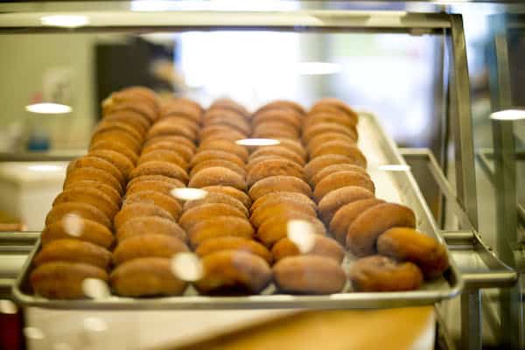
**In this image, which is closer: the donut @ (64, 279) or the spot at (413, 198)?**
The donut @ (64, 279).

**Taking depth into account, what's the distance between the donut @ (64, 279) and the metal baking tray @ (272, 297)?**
Approx. 222 mm.

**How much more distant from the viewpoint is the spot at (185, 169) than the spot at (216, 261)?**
Approx. 260 mm.

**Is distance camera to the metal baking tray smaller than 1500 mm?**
Yes.

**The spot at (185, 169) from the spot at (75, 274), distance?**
Approx. 300 mm.

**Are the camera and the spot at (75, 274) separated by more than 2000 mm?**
No.

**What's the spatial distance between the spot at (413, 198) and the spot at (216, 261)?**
Approx. 337 mm.

